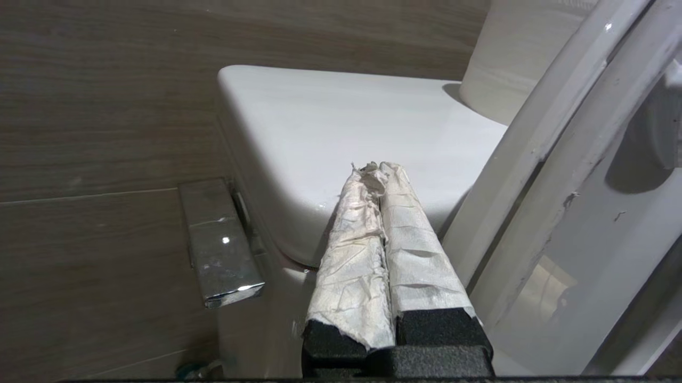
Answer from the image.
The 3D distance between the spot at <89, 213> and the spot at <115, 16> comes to 21.7 centimetres.
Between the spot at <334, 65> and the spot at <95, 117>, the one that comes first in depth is the spot at <95, 117>.
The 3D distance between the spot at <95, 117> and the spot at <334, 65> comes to 27.0 centimetres.
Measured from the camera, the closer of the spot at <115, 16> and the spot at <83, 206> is the spot at <115, 16>.
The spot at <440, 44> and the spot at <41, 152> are 49.7 centimetres apart.
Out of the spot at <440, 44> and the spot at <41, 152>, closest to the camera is the spot at <41, 152>.
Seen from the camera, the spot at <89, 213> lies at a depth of 39.2 centimetres.
